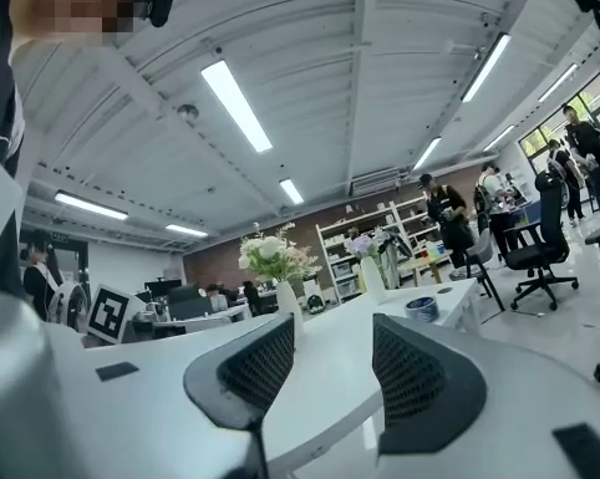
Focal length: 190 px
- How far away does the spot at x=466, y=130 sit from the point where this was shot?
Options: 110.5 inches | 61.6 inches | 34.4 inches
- 110.5 inches
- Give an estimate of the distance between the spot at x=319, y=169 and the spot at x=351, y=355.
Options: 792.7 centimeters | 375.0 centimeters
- 375.0 centimeters
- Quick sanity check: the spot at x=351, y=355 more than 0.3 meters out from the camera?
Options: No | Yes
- Yes
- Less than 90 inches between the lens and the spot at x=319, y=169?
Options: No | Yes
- No
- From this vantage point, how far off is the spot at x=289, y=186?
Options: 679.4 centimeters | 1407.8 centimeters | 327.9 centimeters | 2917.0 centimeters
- 327.9 centimeters
